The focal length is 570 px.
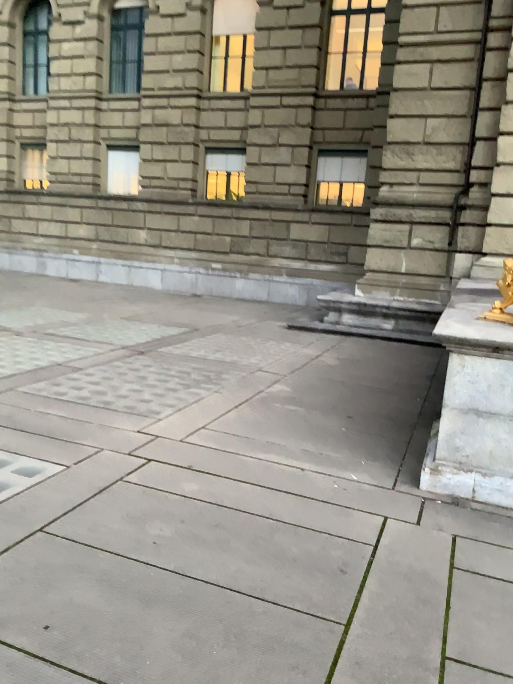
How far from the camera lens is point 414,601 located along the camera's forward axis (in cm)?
267

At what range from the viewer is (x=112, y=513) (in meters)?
3.29

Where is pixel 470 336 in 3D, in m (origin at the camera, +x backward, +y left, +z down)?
(-3.83, -1.45, 0.01)

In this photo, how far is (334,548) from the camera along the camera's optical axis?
10.2 ft

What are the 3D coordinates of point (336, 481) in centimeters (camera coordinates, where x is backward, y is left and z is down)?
(-402, -58, 104)

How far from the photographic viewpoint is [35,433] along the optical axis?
4.42 meters

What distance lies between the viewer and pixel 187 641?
2289 mm

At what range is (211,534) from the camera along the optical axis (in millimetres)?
3150

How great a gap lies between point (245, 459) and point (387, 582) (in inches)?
66.3

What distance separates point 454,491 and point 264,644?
6.79 feet

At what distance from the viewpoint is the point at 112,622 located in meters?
2.37

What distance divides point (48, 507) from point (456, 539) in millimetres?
2390

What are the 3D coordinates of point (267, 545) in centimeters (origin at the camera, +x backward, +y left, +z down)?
(-309, -6, 115)

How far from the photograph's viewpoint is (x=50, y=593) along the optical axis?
99.3 inches

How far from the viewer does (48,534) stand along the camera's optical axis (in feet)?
9.85

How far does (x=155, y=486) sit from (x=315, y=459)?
1.33 metres
